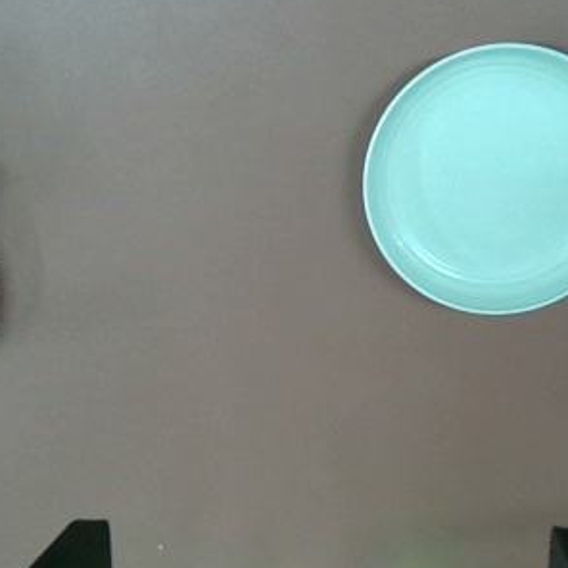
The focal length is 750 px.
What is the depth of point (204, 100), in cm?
54.5
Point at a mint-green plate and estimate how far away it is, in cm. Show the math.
Location: (501, 165)
Endpoints: (501, 45), (501, 313)
Apparent size = 313 - 45 = 268 px
Physical size ≈ 19.8 cm
Distance = focal length · physical size / apparent size = 750 · 19.8 / 268 = 55.4 cm
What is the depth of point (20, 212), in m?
0.581
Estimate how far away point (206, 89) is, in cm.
54.2
